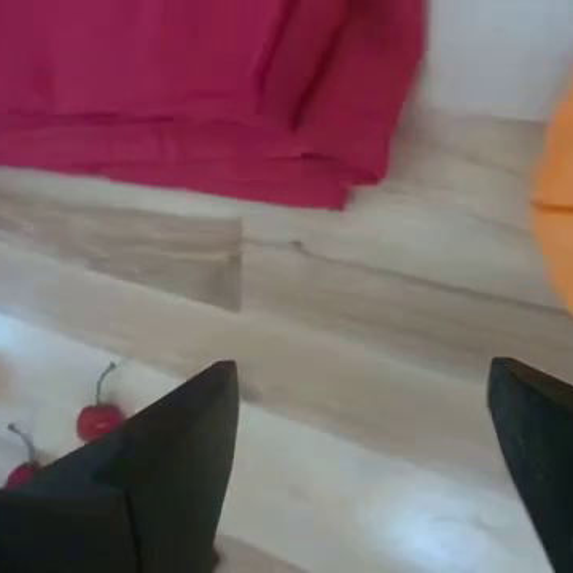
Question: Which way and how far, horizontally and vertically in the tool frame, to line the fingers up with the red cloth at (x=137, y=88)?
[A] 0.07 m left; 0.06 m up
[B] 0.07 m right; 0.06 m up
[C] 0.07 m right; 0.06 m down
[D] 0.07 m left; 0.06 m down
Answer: A

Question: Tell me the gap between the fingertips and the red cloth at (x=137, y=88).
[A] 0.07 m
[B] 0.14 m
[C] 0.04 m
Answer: B

